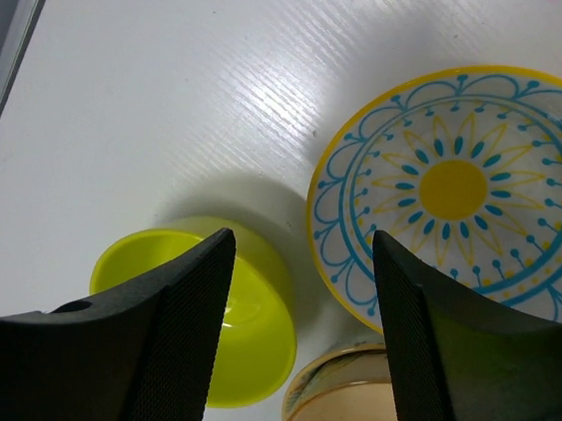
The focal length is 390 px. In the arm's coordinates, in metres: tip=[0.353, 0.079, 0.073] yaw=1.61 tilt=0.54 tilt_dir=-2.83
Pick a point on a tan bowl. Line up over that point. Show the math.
Tan bowl: at (339, 388)
Going straight down, the gripper lands at: (309, 222)
Gap right in the image ≈ 0.016 m
Gap up in the image ≈ -0.069 m
Image right, in the arm's axes = (cos(yaw), sin(yaw)) = (cos(1.61), sin(1.61)) = (-0.039, 0.999)
Image up, in the arm's axes = (-sin(yaw), cos(yaw)) = (-0.999, -0.039)
Move = gap right × image right + gap up × image up = 0.016 × (-0.039, 0.999) + (-0.069) × (-0.999, -0.039) = (0.068, 0.019) m
New position = tip + move = (0.353, 0.079) + (0.068, 0.019) = (0.421, 0.098) m
Length of the move = √(0.068² + 0.019²) = 0.071 m
Lined up already (within 0.02 m)? 0.071 ≥ 0.02, so no
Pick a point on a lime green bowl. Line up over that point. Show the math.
Lime green bowl: at (252, 336)
Going straight down, the gripper lands at: (309, 222)
Gap right in the image ≈ -0.044 m
Gap up in the image ≈ -0.098 m
Image right, in the arm's axes = (cos(yaw), sin(yaw)) = (cos(1.61), sin(1.61)) = (-0.039, 0.999)
Image up, in the arm's axes = (-sin(yaw), cos(yaw)) = (-0.999, -0.039)
Move = gap right × image right + gap up × image up = -0.044 × (-0.039, 0.999) + (-0.098) × (-0.999, -0.039) = (0.100, -0.040) m
New position = tip + move = (0.353, 0.079) + (0.100, -0.040) = (0.453, 0.039) m
Length of the move = √(0.100² + (-0.040)²) = 0.108 m
Lined up already (within 0.02 m)? 0.108 ≥ 0.02, so no
